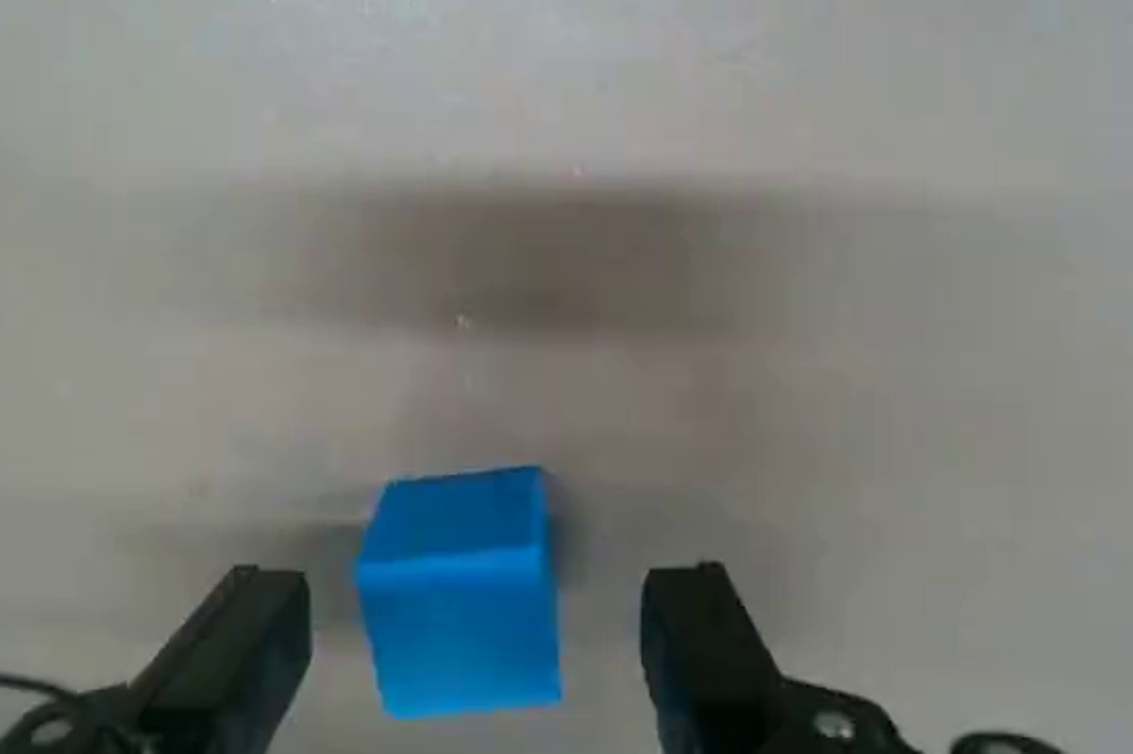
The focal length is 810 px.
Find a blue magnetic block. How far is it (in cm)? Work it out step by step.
Location: (461, 588)
Opposite edges: (445, 476), (468, 710)
Size in the image = √((468 - 445)² + (710 - 476)²) = 235 px
Physical size ≈ 4.7 cm
Distance = focal length · physical size / size in the image = 810 · 4.7 / 235 = 16.2 cm
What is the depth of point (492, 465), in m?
0.180
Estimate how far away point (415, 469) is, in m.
0.180
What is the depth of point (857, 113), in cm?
15.7
